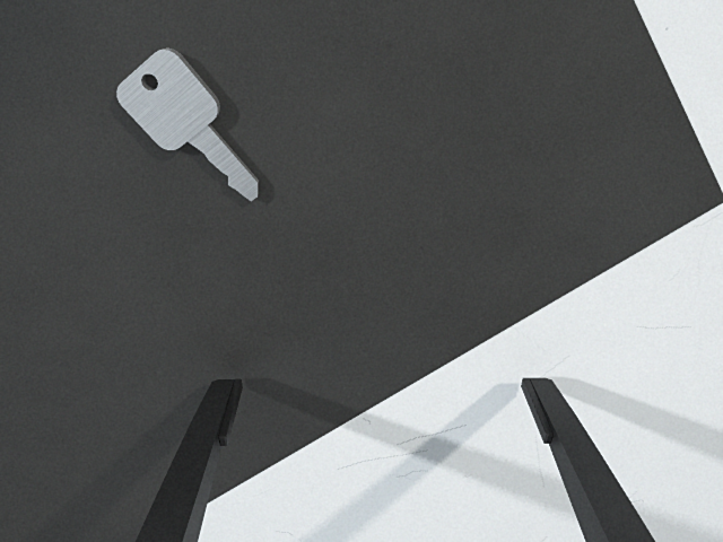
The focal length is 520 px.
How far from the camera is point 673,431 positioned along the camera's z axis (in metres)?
0.199

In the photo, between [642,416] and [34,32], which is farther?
[642,416]

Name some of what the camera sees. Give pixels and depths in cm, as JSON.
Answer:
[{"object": "key", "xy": [182, 114], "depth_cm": 13.3}]

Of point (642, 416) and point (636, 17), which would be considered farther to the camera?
point (642, 416)

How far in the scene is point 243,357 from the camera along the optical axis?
0.579 ft

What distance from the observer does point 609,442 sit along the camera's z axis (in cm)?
20.1

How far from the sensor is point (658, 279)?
6.46 inches

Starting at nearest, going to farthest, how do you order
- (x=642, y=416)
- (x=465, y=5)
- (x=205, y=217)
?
(x=465, y=5) → (x=205, y=217) → (x=642, y=416)

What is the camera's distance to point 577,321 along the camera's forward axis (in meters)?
0.172

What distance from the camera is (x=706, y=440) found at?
202 millimetres

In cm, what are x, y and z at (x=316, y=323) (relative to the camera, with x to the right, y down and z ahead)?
(-1.5, 1.7, 17.0)

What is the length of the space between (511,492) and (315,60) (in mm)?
183

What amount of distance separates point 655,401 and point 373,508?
0.119m

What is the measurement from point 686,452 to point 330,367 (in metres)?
0.145

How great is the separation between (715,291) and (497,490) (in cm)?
11.2

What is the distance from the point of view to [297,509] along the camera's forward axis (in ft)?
0.717

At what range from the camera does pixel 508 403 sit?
0.190 m

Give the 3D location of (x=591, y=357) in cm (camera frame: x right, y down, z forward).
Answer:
(7.9, 3.0, 18.0)
